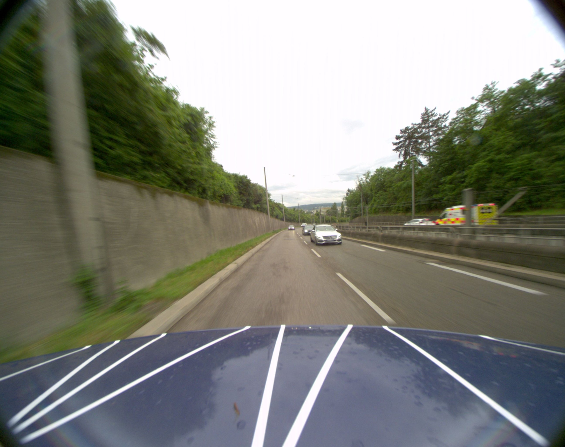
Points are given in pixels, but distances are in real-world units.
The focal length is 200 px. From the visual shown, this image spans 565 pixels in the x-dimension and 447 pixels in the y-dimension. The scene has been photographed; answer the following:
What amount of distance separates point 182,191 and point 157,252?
592cm

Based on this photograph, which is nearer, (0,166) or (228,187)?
(0,166)

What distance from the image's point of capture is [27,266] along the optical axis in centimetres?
264

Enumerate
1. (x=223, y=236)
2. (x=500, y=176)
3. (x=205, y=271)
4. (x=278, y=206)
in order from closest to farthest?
(x=205, y=271), (x=223, y=236), (x=500, y=176), (x=278, y=206)

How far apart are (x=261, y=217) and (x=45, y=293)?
23.4m

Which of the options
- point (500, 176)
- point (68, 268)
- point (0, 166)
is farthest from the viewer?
point (500, 176)

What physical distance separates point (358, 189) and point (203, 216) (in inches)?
3075

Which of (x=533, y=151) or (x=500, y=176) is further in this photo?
(x=533, y=151)

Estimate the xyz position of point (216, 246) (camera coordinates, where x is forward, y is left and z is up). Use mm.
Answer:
(9439, 3204, -981)

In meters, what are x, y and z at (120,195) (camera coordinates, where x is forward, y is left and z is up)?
(4.34, 3.58, 0.67)

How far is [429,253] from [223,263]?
330 inches

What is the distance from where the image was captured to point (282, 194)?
68.4 meters

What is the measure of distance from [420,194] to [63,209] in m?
45.0

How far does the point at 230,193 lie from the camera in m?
17.1

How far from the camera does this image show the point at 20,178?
273cm

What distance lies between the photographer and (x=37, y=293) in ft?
8.84

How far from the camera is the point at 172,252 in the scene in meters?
5.90

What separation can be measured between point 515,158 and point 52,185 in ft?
126

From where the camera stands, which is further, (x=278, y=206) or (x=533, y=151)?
(x=278, y=206)

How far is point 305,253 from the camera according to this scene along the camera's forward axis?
1067 cm

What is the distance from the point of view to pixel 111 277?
383 cm

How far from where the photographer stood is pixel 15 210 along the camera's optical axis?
262 cm

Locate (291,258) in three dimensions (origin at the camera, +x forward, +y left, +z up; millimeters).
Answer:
(9600, -408, -1577)
